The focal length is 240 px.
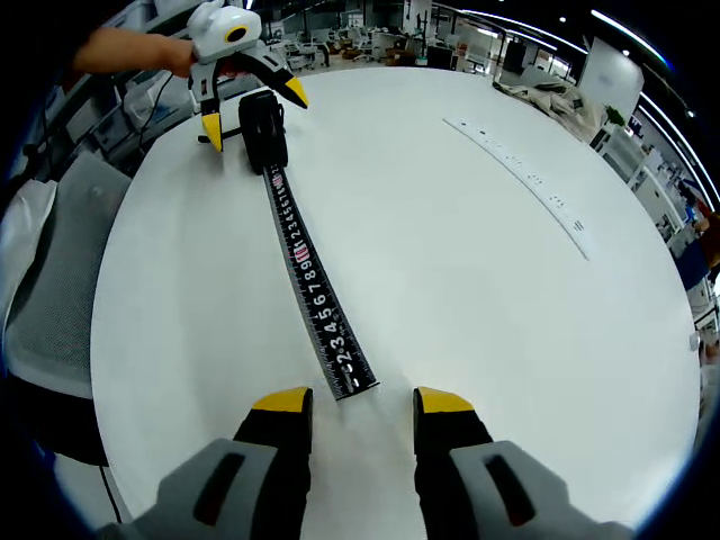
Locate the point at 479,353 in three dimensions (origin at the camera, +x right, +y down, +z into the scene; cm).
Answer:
(7.9, 5.2, 14.5)

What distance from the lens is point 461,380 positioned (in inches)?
5.38

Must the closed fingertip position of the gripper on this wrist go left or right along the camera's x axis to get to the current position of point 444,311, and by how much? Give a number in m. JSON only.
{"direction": "right", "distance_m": 0.053}

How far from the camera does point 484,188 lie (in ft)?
0.738

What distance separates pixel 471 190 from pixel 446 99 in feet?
1.056

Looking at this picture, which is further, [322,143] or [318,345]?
[322,143]

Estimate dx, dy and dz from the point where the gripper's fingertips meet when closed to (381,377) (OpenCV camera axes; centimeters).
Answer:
(0.7, 0.0, 1.4)

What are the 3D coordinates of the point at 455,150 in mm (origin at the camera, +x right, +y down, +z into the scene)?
(117, -166, 260)

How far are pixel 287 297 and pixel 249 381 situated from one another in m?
0.066

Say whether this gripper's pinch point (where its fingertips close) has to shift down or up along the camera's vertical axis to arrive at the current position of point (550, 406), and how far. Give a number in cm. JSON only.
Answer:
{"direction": "down", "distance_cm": 3.7}

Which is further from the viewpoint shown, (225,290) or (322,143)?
(322,143)

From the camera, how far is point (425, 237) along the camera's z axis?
18.9cm

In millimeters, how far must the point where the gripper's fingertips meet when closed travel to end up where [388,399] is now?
18

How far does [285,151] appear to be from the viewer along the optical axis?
218 millimetres

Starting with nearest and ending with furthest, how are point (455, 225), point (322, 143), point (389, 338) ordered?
point (389, 338) → point (455, 225) → point (322, 143)

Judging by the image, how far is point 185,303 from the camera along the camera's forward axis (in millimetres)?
160

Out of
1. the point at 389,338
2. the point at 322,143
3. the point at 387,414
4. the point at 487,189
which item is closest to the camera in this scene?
the point at 387,414

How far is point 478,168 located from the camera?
24.4 centimetres

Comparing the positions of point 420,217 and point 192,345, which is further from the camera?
point 420,217

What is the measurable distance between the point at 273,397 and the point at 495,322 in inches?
6.02

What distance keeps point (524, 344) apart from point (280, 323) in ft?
0.591

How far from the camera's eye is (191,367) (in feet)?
0.445

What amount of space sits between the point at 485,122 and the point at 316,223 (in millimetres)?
380

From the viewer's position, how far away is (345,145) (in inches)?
10.11

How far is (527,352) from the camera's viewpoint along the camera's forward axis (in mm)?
143

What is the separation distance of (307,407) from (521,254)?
0.208m

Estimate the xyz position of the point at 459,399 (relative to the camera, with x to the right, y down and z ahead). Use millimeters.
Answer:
(43, 54, 91)
